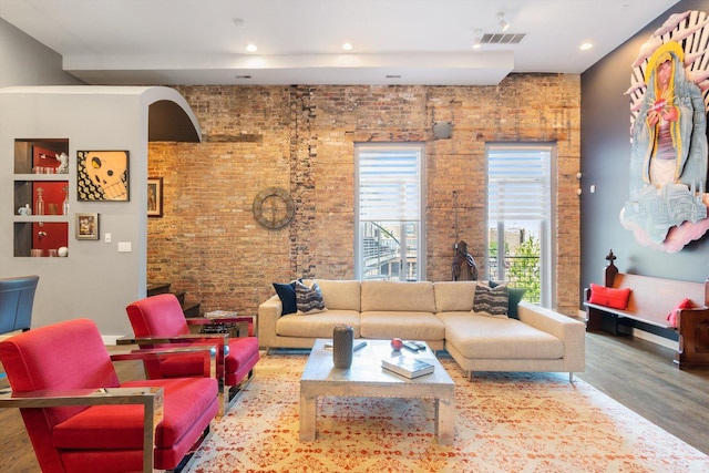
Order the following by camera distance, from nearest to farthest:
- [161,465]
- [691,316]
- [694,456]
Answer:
[161,465] → [694,456] → [691,316]

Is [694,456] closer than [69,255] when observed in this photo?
Yes

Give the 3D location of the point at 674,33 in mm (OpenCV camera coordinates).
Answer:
(3820, -2423, 4141)

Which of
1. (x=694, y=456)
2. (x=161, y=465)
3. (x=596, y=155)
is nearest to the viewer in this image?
(x=161, y=465)

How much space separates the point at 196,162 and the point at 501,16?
495cm

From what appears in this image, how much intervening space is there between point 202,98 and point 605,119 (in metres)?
6.45

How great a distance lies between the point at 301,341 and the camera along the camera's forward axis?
149 inches

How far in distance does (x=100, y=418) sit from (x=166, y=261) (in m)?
4.68

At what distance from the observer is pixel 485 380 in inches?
128

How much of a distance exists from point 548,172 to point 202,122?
5958 millimetres

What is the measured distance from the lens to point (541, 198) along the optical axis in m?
5.95

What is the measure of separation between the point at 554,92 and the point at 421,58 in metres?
2.47

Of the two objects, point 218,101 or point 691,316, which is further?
point 218,101

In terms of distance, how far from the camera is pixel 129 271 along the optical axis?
4238mm

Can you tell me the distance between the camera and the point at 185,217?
5.82 m

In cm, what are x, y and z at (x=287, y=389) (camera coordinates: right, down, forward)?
(-58, 133, 302)

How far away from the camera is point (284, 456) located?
2088 mm

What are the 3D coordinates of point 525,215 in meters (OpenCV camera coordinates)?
(2.94, -0.36, 5.94)

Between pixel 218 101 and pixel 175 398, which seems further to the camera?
pixel 218 101

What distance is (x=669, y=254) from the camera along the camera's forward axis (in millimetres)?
4227

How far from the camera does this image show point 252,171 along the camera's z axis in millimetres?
5840

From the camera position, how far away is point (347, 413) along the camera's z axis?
2596 millimetres

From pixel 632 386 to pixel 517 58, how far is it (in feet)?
15.3
